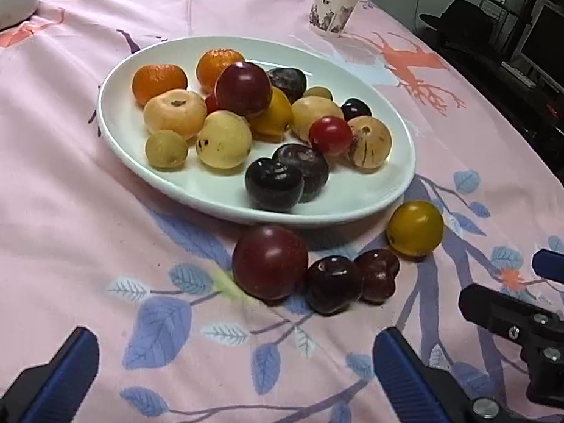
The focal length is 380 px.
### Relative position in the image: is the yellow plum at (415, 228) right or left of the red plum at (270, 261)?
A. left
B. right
B

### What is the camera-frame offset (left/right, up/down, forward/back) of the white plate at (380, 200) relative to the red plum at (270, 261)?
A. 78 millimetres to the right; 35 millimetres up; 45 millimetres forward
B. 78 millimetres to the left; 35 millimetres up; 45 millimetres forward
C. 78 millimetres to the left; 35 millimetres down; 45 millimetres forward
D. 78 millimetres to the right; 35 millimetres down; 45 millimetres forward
A

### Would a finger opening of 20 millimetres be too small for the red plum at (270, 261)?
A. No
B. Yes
B

